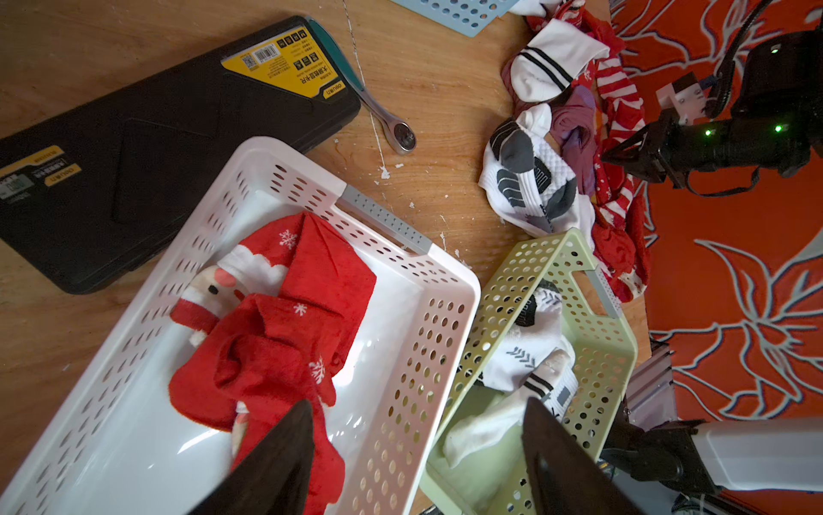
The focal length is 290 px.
Bucketing x into two bins where bin 0 is the left half, which does the part of the white basket seen at (121, 456) fall in, column 1 or column 0?
Answer:
column 0
Swinging the camera right or left: which one points it more at the white basket seen at (121, 456)?
Answer:
left
